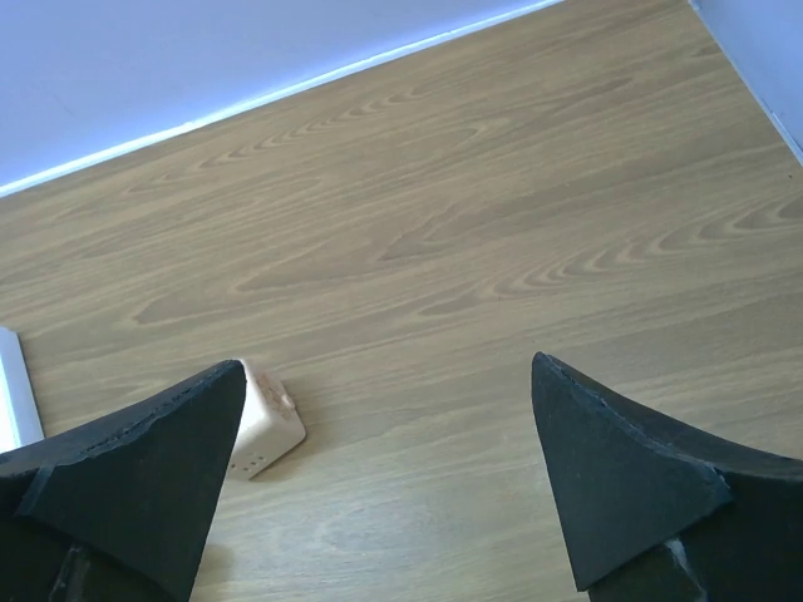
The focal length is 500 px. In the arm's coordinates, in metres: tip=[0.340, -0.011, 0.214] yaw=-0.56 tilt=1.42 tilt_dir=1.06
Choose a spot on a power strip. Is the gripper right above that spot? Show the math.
Power strip: pixel (20, 427)
Where the gripper would land: (487, 487)
Error right in the picture ≈ -0.374 m
Error up in the picture ≈ 0.063 m
Picture right, in the arm's axes = (cos(yaw), sin(yaw)) = (cos(-0.56), sin(-0.56)) = (0.847, -0.531)
Picture up, in the arm's axes = (-sin(yaw), cos(yaw)) = (0.531, 0.847)
Move = error right × picture right + error up × picture up = -0.374 × (0.847, -0.531) + 0.063 × (0.531, 0.847) = (-0.283, 0.252) m
New position = tip + move = (0.340, -0.011) + (-0.283, 0.252) = (0.057, 0.241) m
Length of the move = √((-0.283)² + 0.252²) = 0.379 m
Lined up (within 0.02 m)? 0.379 ≥ 0.02, so no
